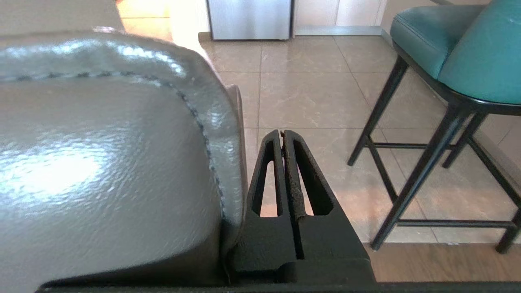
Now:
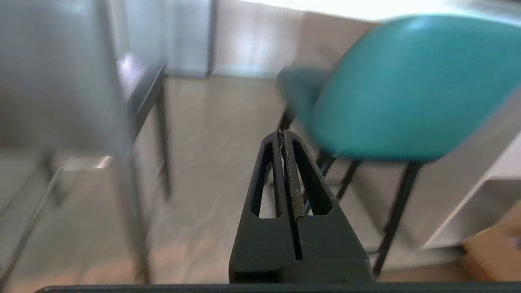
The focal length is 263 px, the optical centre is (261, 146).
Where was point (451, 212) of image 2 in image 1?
out of view
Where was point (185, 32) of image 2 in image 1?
out of view
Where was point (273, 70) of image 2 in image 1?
[361, 25]
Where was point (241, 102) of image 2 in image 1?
[327, 63]
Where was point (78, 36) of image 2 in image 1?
out of view
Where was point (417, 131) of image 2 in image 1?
out of view
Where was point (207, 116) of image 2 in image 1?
[293, 79]
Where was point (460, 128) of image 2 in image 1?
out of view
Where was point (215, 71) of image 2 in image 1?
[296, 33]
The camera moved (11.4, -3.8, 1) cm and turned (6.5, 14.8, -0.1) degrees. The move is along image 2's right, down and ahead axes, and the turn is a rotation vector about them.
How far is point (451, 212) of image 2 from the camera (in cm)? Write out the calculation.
Match in image 1: out of view, so can't triangulate
Estimated depth ~ 86.0 cm
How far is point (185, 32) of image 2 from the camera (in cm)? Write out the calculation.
Match in image 1: out of view, so can't triangulate
Estimated depth ~ 196.1 cm
